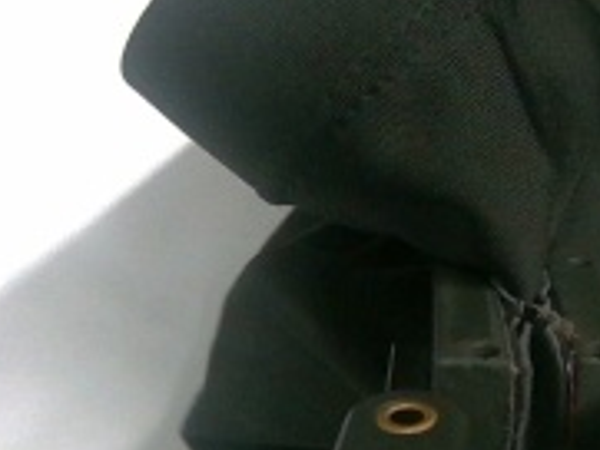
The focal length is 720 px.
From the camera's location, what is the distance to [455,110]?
0.100 metres

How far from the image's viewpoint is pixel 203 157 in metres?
0.211

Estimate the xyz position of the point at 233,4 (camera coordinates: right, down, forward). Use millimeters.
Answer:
(-8, -28, 99)

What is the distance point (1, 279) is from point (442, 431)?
14.0 cm

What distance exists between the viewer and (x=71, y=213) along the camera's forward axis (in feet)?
0.639

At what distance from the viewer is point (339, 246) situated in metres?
0.123

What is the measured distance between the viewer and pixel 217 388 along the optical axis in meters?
0.166

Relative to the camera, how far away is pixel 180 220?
197 millimetres

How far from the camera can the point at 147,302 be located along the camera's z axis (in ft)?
0.598

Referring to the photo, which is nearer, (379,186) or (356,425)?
(356,425)

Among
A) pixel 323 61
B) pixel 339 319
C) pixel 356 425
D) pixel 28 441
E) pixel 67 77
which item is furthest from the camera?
pixel 67 77

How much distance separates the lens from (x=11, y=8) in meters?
0.231

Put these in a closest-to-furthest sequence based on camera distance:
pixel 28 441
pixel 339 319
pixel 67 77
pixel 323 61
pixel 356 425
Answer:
pixel 356 425 → pixel 323 61 → pixel 339 319 → pixel 28 441 → pixel 67 77

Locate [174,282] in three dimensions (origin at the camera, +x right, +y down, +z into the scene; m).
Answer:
(-0.030, 0.015, 0.186)

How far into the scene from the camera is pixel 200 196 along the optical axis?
20.2cm

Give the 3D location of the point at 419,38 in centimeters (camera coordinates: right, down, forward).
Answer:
(1.7, -2.6, 9.9)

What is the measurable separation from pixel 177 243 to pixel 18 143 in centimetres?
4.9

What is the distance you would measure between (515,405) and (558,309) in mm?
16

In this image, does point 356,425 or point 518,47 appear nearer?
point 356,425

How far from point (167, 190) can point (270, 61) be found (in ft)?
0.358

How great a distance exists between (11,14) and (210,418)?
0.448 ft

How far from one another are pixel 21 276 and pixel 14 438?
39 mm

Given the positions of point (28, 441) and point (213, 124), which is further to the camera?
point (28, 441)
